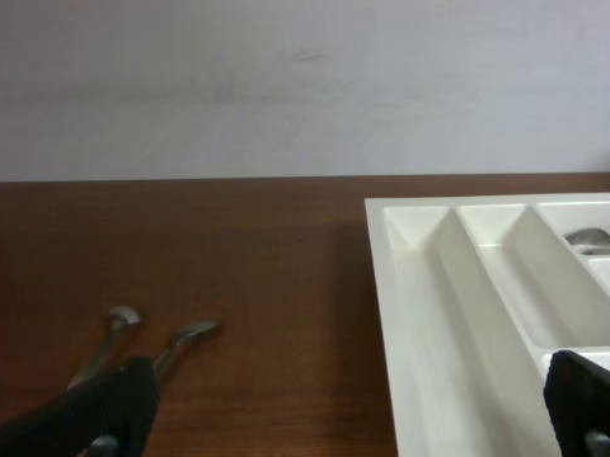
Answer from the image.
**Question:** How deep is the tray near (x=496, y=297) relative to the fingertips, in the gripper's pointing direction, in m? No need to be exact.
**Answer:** ~0.19 m

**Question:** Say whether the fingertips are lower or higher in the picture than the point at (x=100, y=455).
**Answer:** higher

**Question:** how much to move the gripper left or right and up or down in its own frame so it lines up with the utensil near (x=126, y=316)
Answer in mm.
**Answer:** left 196 mm, then down 150 mm

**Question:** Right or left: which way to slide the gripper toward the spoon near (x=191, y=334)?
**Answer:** left

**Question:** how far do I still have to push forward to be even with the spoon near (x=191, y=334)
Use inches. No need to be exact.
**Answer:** ~8 in

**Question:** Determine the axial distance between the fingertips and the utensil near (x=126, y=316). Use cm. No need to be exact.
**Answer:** ~21 cm

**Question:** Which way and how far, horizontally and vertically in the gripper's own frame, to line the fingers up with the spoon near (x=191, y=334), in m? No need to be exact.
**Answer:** left 0.13 m, then down 0.15 m

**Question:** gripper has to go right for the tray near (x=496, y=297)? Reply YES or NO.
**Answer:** YES

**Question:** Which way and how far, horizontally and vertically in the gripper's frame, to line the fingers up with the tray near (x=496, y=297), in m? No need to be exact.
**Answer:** right 0.11 m, then down 0.11 m

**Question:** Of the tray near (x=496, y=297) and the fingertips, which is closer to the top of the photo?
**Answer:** the tray near (x=496, y=297)

